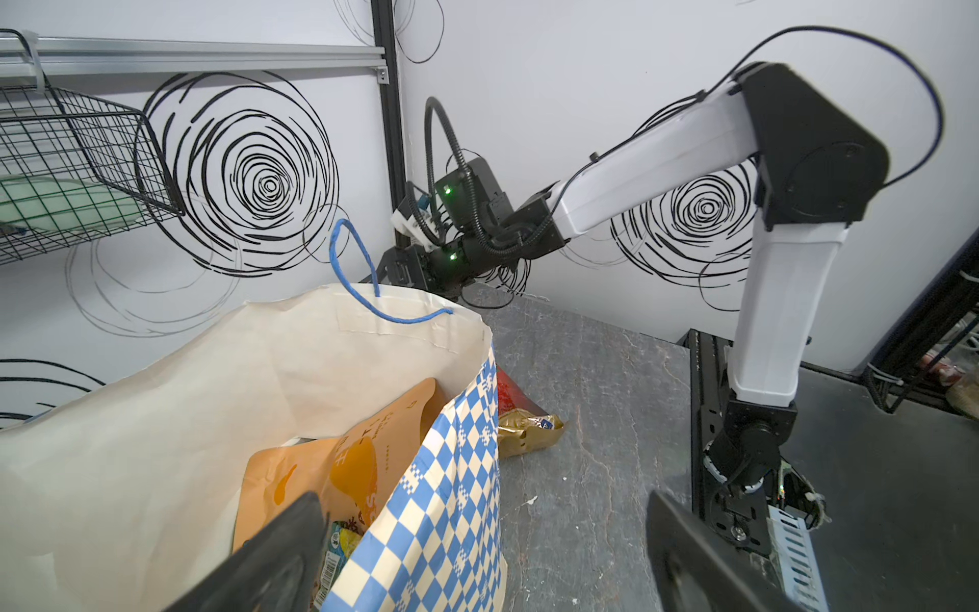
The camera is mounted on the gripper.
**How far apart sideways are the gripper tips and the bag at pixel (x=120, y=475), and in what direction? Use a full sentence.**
The lateral move that lines the hand up with the bag at pixel (x=120, y=475) is 271 millimetres to the left.

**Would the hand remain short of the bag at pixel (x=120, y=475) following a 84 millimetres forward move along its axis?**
Yes

